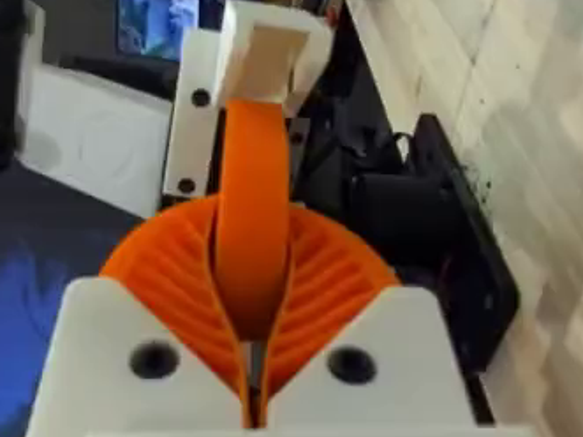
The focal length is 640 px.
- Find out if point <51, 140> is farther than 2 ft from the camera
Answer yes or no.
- No.
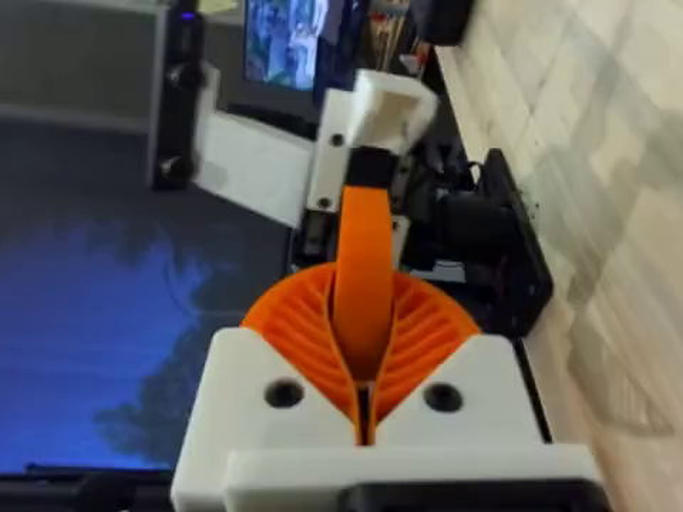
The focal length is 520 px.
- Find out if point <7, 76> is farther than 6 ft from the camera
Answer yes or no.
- Yes.
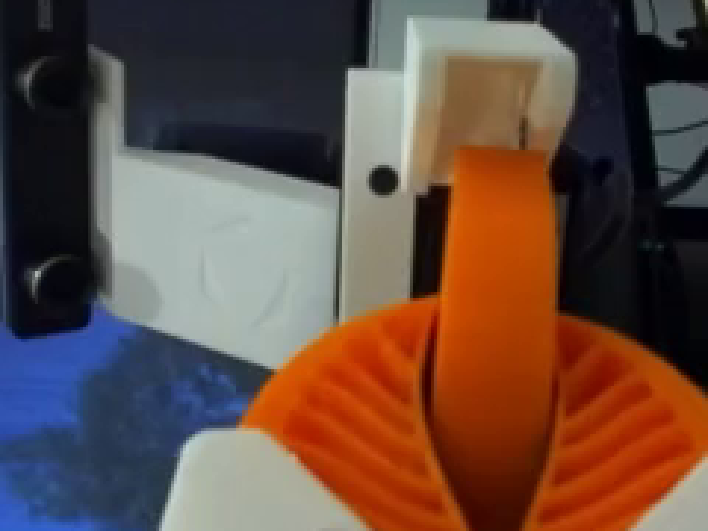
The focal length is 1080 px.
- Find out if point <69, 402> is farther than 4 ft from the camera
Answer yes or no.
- Yes.
